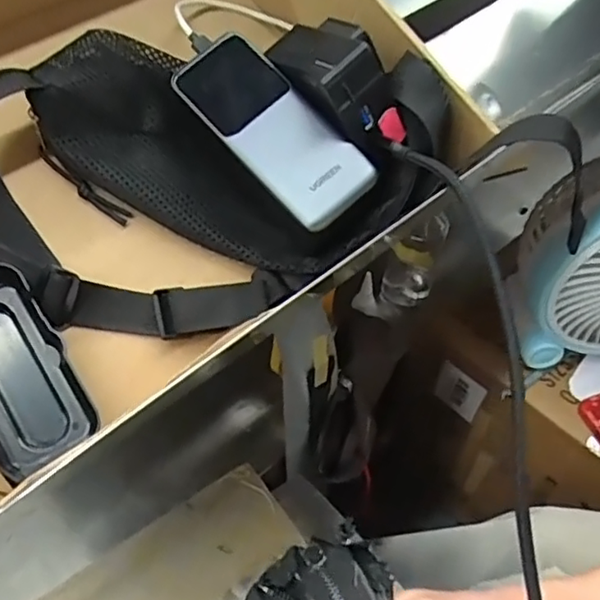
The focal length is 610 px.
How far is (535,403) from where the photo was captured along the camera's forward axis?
0.675 metres

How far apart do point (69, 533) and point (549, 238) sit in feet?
1.990

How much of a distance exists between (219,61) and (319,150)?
0.080m

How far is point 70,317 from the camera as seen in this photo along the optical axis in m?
0.333

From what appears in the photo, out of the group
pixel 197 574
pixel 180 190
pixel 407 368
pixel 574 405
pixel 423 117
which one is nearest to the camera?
pixel 423 117

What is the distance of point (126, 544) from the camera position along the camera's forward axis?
0.499 m

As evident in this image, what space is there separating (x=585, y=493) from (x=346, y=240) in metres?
0.516

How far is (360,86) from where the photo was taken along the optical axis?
327 millimetres

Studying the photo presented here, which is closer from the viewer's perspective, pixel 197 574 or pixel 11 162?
pixel 11 162

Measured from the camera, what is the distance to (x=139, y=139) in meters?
0.376

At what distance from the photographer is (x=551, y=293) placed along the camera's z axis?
2.027 ft

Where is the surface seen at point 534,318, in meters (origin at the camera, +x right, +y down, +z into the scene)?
(0.245, 0.020, 0.658)

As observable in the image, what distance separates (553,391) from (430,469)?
334mm

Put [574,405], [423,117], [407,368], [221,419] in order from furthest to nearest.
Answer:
[407,368]
[221,419]
[574,405]
[423,117]

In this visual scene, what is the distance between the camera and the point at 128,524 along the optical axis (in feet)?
2.350

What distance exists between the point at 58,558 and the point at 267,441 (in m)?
0.279

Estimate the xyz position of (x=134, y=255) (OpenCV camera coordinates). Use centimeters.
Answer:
(-10.1, -2.7, 36.9)

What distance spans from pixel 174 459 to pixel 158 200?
0.478 meters

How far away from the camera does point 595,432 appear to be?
649 millimetres

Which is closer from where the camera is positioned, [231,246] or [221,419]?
[231,246]

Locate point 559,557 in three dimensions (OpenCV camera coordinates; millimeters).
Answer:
(199, 198, 479)

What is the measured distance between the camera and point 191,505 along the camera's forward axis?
0.520 metres

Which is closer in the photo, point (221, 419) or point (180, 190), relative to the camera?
point (180, 190)
